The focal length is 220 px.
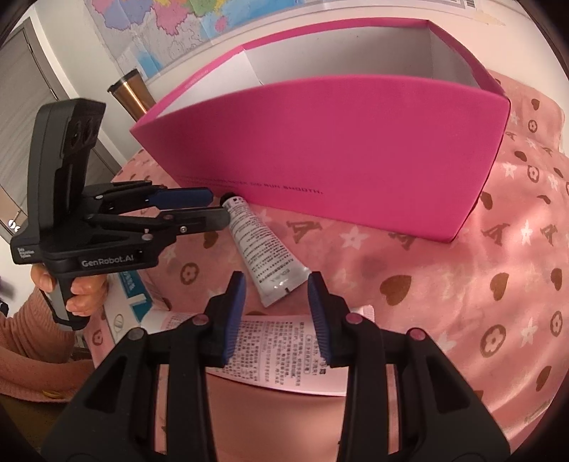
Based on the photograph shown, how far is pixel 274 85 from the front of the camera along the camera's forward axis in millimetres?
82

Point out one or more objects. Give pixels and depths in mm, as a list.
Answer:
- cloth (445, 284): 95 mm
- tube (263, 249): 147 mm

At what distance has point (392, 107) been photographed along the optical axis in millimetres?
66

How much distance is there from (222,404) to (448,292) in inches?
5.53

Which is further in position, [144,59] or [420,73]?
[144,59]

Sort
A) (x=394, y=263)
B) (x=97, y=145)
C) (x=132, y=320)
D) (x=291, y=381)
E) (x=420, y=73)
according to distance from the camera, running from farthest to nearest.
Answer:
(x=97, y=145)
(x=420, y=73)
(x=132, y=320)
(x=394, y=263)
(x=291, y=381)

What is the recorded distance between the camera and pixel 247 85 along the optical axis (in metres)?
0.309

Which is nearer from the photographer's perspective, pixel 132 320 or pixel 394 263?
pixel 394 263

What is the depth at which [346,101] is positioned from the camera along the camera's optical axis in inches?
2.93

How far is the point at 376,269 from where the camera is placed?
0.403ft

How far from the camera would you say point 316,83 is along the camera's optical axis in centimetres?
7.3

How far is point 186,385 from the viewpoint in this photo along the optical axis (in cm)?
4.6

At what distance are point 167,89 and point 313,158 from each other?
2.003 feet

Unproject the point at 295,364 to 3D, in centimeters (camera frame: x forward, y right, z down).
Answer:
(9.2, 1.0, 7.0)

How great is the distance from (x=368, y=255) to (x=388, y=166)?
6.2 centimetres

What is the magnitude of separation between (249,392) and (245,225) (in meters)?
0.113

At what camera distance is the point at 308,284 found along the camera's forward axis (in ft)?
0.366

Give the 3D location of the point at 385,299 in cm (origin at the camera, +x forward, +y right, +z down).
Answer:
(10.8, 6.2, 4.3)
